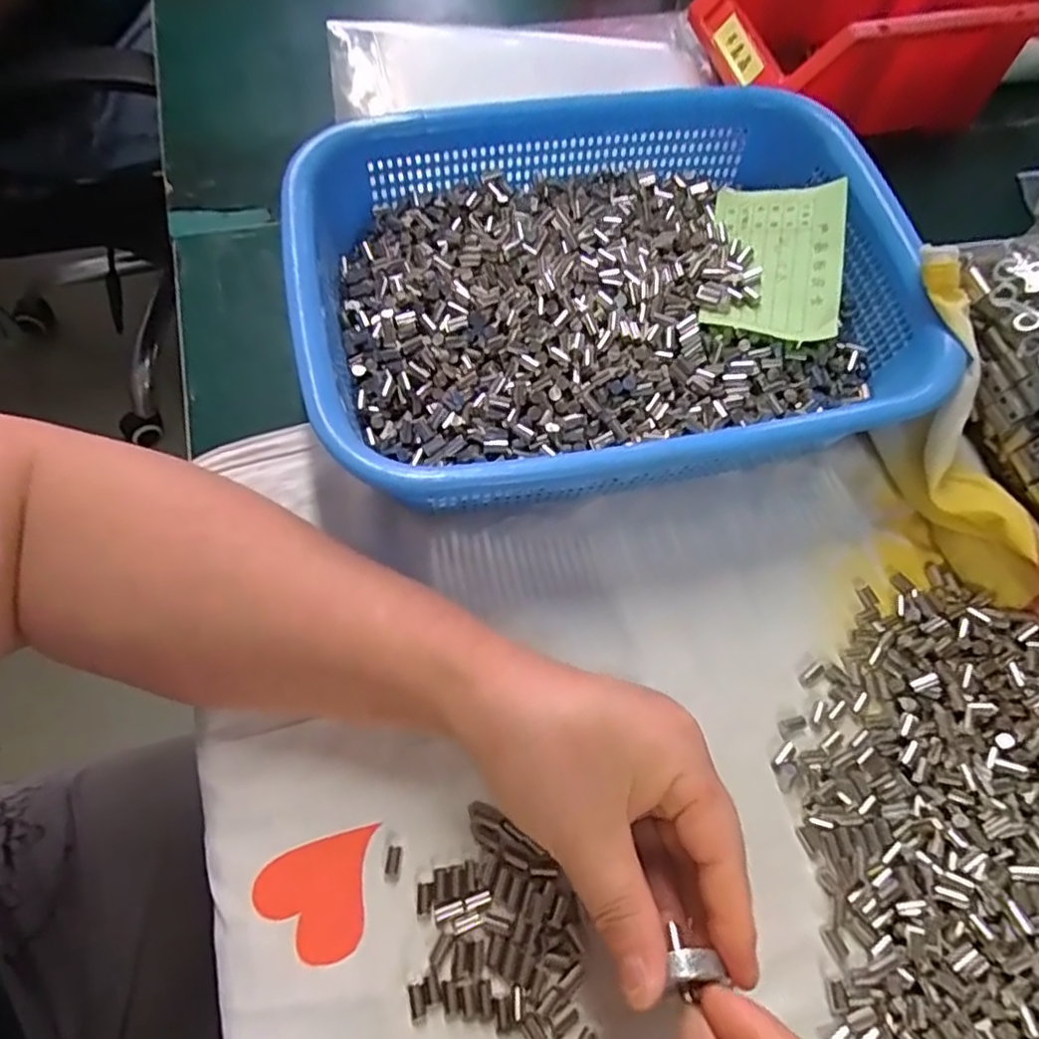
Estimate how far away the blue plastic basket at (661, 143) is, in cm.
33.3
